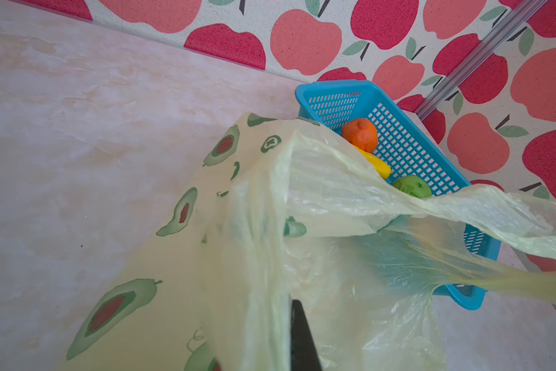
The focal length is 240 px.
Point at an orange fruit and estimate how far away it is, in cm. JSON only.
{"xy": [359, 131], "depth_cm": 42.5}
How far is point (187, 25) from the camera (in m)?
0.48
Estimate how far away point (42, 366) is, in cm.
17.9
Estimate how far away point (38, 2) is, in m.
0.40
